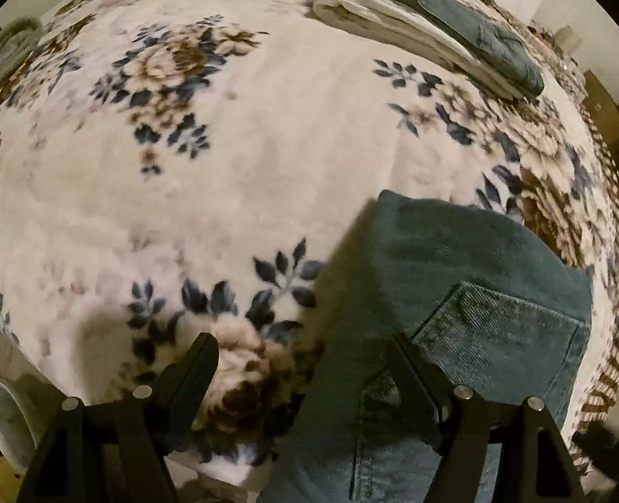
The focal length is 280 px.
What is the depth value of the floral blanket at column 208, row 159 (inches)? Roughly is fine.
8 in
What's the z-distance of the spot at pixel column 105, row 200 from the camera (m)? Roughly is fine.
0.19 m
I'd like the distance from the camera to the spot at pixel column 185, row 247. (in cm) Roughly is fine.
20 cm
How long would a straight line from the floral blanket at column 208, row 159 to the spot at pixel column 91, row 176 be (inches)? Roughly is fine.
5 in
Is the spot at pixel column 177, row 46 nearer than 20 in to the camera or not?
yes
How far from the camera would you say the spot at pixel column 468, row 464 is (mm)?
42 mm
